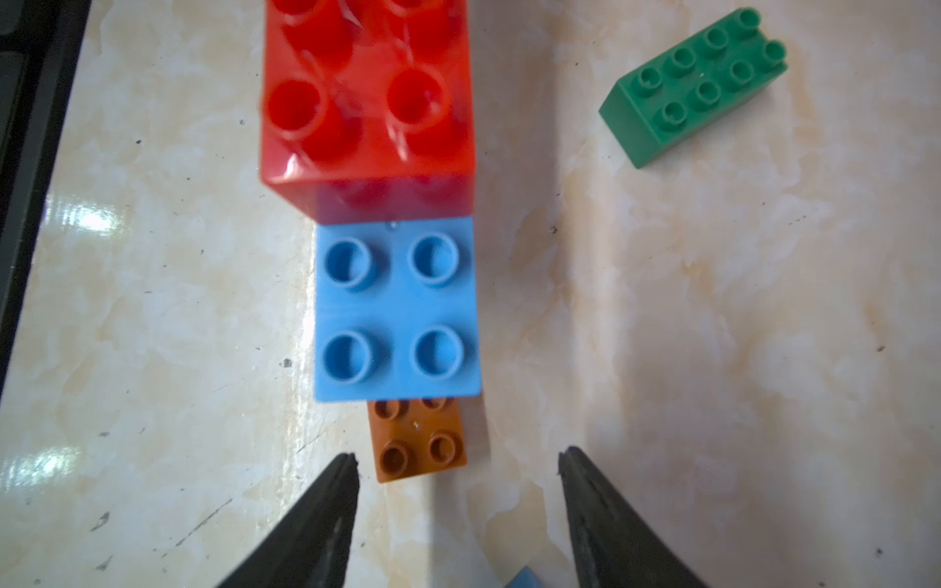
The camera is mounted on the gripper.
The end effector reaches the red brick seen at (365, 101) with its fingertips after moving 16 mm left, 89 mm up and 1 mm back.
